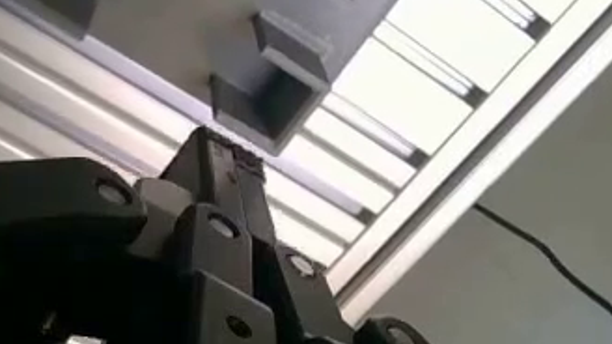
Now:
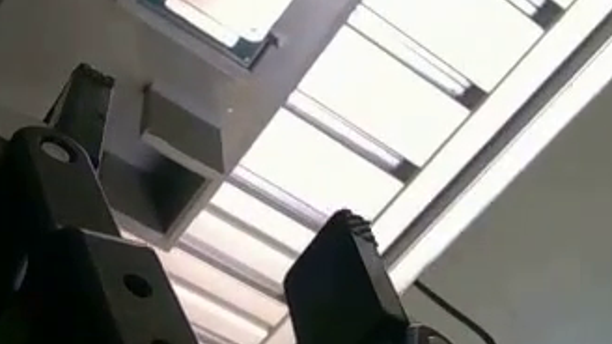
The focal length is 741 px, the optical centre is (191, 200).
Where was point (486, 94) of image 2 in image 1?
[549, 25]
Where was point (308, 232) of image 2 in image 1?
[385, 153]
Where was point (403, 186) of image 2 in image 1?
[471, 111]
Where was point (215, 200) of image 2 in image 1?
[306, 123]
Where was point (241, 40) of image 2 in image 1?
out of view
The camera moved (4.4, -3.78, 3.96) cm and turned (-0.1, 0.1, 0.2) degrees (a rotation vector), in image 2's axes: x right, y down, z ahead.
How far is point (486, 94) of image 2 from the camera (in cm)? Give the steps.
In image 1: (549, 25)
Lens distortion: small
With the camera's turn undone = (549, 25) rotated by (0.1, -0.1, -0.2) degrees = (547, 23)
Disparity in y = 23 - 94 = -71 px
Pixels from centre = 23 - 200 = -177 px
Depth = (focal length · move down - pixels from centre · move ahead) / disparity = (741 · (-3.78) - (-177) · 3.96) / (-71) = (-2800.98 - (-700.92)) / (-71) = -2100.06 / (-71) = 29.6 cm
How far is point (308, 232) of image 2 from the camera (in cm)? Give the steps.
In image 1: (385, 153)
Lens distortion: small
With the camera's turn undone = (385, 153) rotated by (0.1, -0.1, -0.2) degrees = (383, 151)
Disparity in y = 151 - 232 = -81 px
Pixels from centre = 151 - 200 = -49 px
Depth = (focal length · move down - pixels from centre · move ahead) / disparity = (741 · (-3.78) - (-49) · 3.96) / (-81) = (-2800.98 - (-194.04)) / (-81) = -2606.94 / (-81) = 32.2 cm
